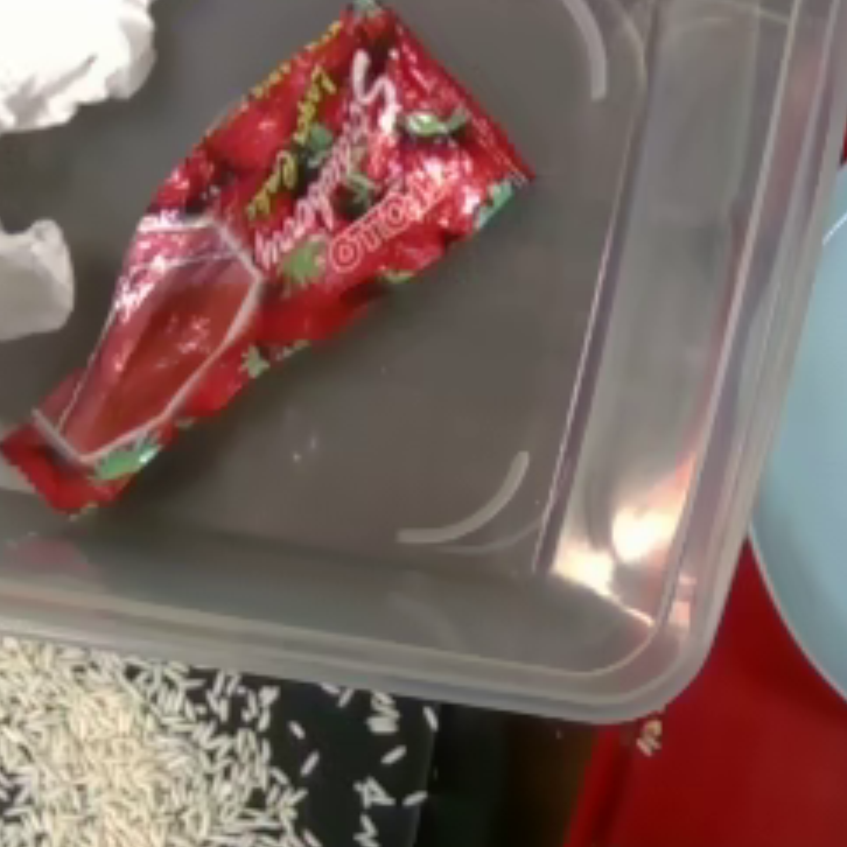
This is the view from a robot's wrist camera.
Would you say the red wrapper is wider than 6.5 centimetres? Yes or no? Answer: No.
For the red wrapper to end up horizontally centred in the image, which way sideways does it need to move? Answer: Right.
